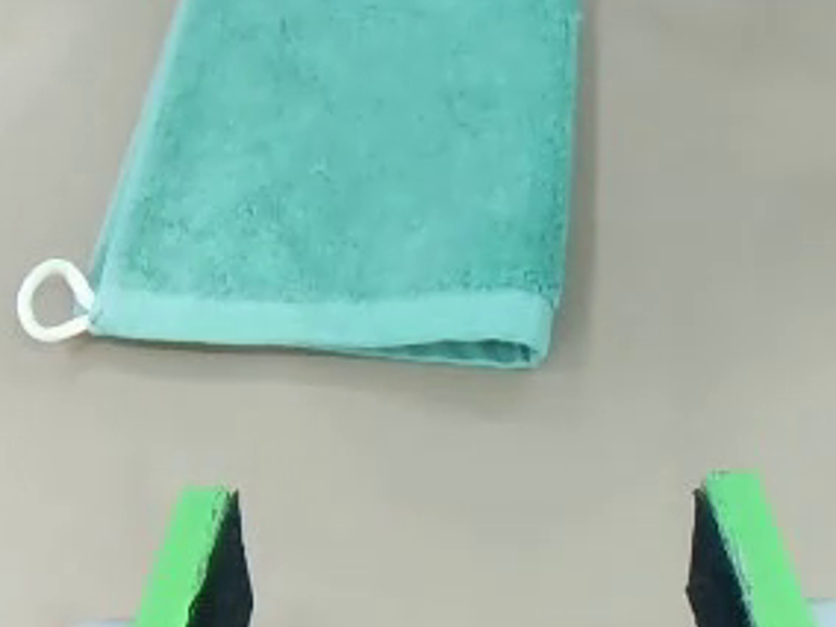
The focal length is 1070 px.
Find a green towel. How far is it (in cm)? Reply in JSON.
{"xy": [342, 183], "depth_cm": 40.2}
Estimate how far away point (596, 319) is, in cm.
37.4
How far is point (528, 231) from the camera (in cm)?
39.1
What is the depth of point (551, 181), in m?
0.40
